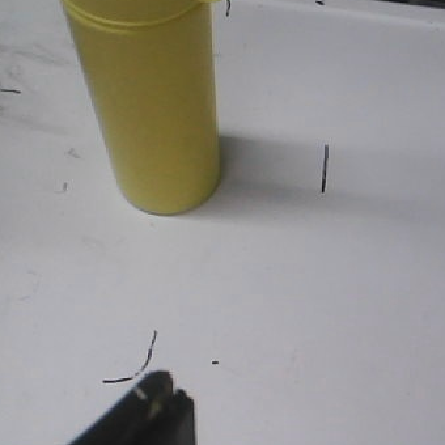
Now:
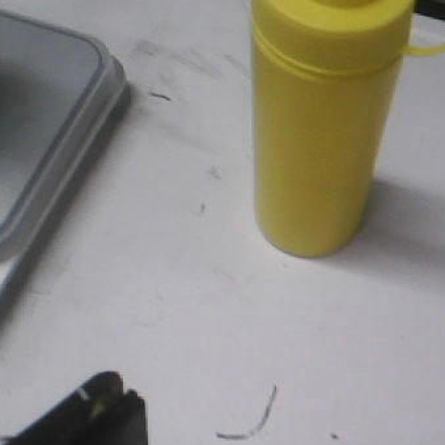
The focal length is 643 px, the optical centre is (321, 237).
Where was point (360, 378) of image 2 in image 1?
[236, 312]
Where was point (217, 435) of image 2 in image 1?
[104, 381]
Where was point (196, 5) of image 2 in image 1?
[35, 2]
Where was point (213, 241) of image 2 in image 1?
[81, 214]
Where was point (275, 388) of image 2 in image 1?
[155, 332]
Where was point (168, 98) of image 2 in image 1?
[17, 91]
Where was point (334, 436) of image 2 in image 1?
[214, 362]
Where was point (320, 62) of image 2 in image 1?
[124, 15]
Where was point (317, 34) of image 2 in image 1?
out of view
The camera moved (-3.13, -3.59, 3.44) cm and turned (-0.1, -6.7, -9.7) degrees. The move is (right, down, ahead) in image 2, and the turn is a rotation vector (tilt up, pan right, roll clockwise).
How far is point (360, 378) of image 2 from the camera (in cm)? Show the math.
In image 1: (236, 312)
Lens distortion: small
With the camera's turn undone = (236, 312) rotated by (0.1, 6.7, 9.7) degrees = (300, 301)
Parallax in y = 301 - 378 = -77 px
Pixels from centre = 301 - 237 = 64 px
Depth = (focal length * move down - pixels from centre * move ahead) / parallax = (643 * (-3.59) - 64 * 3.44) / (-77) = (-2308.37 - 220.16) / (-77) = -2528.53 / (-77) = 32.8 cm
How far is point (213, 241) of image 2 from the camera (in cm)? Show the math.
In image 1: (81, 214)
Lens distortion: small
With the camera's turn undone = (81, 214) rotated by (0.1, 6.7, 9.7) degrees = (170, 181)
Parallax in y = 181 - 241 = -60 px
Pixels from centre = 181 - 237 = -56 px
Depth = (focal length * move down - pixels from centre * move ahead) / parallax = (643 * (-3.59) - (-56) * 3.44) / (-60) = (-2308.37 - (-192.64)) / (-60) = -2115.73 / (-60) = 35.3 cm
